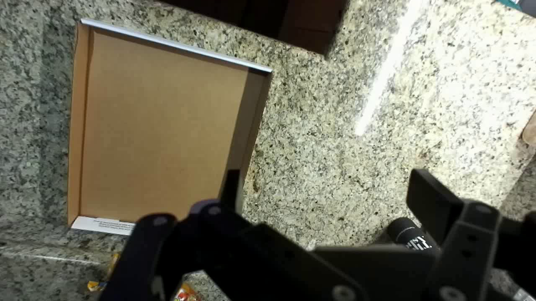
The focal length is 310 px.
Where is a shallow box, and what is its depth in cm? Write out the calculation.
Position in the image: (163, 125)
Edges: (71, 121), (249, 161)
Span in pixels = √((249 - 71)² + (161 - 121)²) = 182 px
Physical span ≈ 33.1 cm
Depth = focal length × physical span / span in pixels = 310 × 33.1 / 182 = 56.4 cm
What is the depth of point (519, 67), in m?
0.668
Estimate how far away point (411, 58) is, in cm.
62.5
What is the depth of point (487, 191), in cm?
79.6
